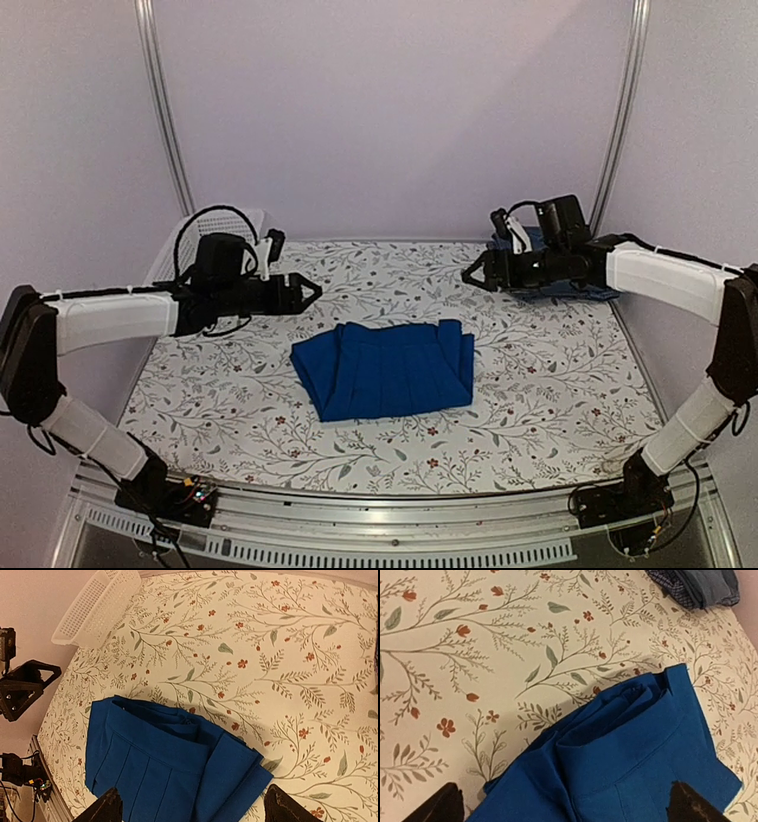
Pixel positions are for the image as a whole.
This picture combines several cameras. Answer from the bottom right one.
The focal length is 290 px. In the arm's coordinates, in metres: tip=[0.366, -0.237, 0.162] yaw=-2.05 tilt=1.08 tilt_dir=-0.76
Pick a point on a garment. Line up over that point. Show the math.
Garment: at (635, 776)
Spot straight below the gripper: (489, 805)
Offset right in the picture ≈ 0.124 m
Offset up in the picture ≈ 0.027 m
Picture right, in the arm's axes = (cos(yaw), sin(yaw)) = (cos(-2.05), sin(-2.05)) = (-0.461, -0.887)
Picture up, in the arm's axes = (-sin(yaw), cos(yaw)) = (0.887, -0.461)
Move = offset right × picture right + offset up × picture up = 0.124 × (-0.461, -0.887) + 0.027 × (0.887, -0.461) = (-0.033, -0.122) m
Target = tip + move = (0.366, -0.237) + (-0.033, -0.122) = (0.333, -0.359) m
Length of the move = √((-0.033)² + (-0.122)²) = 0.126 m
Lined up before the move (within 0.02 m)? 0.126 ≥ 0.02, so no
